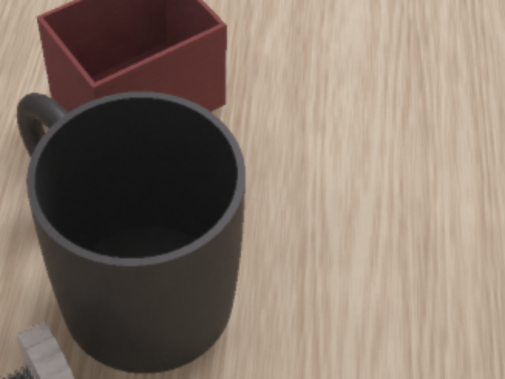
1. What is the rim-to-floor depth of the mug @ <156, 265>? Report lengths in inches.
3.1
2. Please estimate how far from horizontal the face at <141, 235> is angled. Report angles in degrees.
1
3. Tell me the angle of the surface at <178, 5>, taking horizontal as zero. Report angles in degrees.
90
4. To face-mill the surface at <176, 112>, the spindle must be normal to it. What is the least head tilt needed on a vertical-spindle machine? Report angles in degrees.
89
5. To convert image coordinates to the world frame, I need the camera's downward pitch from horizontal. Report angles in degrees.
53
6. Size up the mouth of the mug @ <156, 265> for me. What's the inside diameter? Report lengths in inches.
2.8
